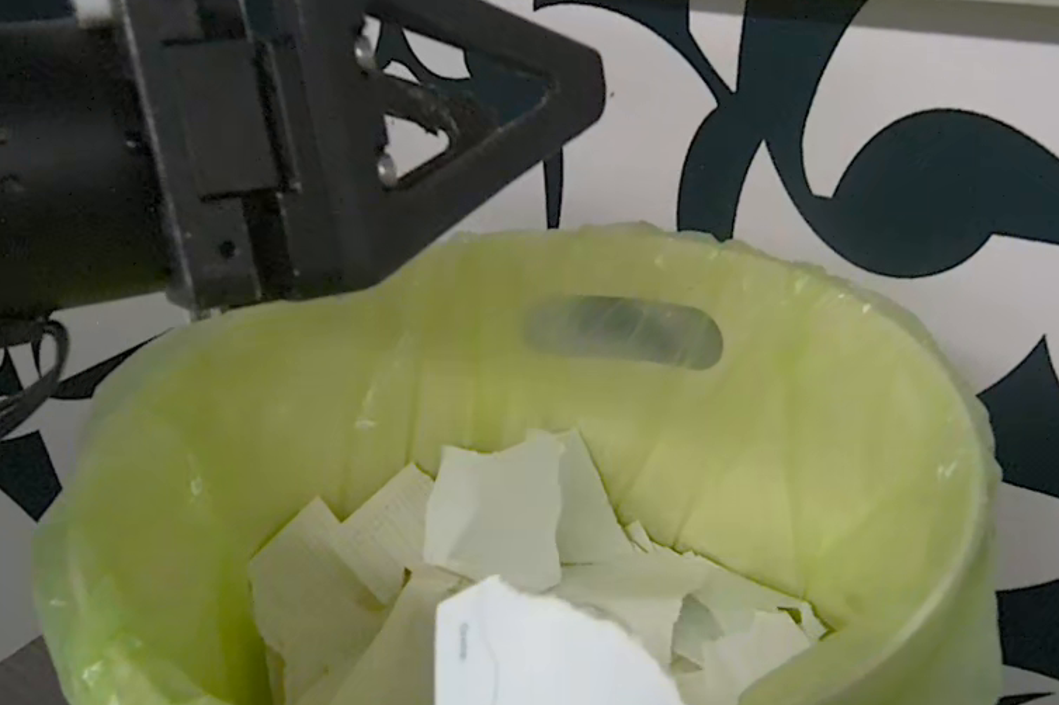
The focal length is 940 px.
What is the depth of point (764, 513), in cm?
40.9
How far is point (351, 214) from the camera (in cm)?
18.2
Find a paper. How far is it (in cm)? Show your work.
Position in the image: (495, 509)
Edges: (429, 512), (560, 513)
Size in the image = sqrt((560 - 429)^2 + (513 - 512)^2) = 131 px
Actual size ≈ 5.4 cm
Distance = focal length * actual size / size in the image = 940 * 5.4 / 131 = 38.7 cm
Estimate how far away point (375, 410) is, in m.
0.386
